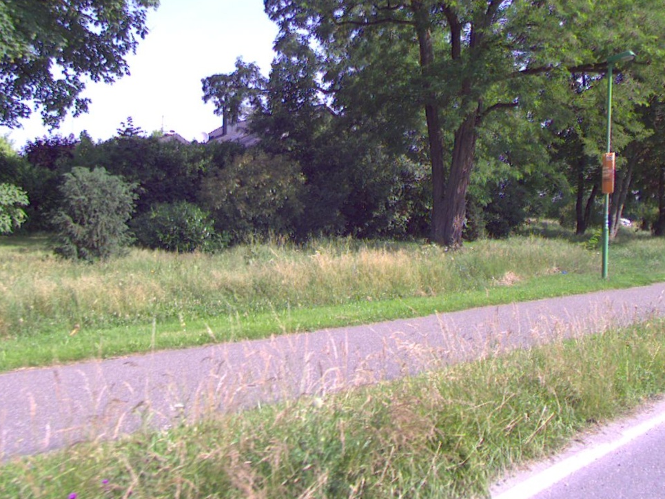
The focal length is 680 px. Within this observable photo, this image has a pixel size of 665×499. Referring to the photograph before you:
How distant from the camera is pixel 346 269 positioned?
11830mm

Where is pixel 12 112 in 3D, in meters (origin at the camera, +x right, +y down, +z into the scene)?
(-9.37, -3.85, 19.06)

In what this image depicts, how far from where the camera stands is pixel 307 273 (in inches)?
437

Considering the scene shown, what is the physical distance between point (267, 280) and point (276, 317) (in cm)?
127

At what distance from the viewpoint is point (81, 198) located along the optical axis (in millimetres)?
14125

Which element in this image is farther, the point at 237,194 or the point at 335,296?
the point at 237,194

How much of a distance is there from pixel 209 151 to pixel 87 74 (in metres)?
11.0

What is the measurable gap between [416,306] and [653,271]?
10525mm

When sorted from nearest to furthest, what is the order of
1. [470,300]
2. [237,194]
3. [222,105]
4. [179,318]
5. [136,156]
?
[179,318] → [470,300] → [237,194] → [136,156] → [222,105]

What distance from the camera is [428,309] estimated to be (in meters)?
10.6

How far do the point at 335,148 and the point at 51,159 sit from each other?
11798 millimetres

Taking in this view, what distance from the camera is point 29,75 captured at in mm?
20485

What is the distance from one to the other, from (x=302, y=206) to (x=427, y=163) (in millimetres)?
7713

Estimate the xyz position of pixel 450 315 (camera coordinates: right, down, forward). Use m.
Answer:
(1.70, 0.92, 10.31)

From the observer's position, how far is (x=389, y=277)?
482 inches

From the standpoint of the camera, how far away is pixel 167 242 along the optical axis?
1729 centimetres

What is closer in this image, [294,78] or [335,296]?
[335,296]

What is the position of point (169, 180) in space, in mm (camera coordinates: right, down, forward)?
(-6736, -2732, 27613)

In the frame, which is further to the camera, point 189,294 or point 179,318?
point 189,294

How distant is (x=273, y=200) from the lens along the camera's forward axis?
19.6 m

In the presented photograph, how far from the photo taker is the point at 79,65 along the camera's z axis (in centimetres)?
1820

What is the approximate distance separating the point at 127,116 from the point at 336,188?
351 inches

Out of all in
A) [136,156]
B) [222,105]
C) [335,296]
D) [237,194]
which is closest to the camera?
[335,296]
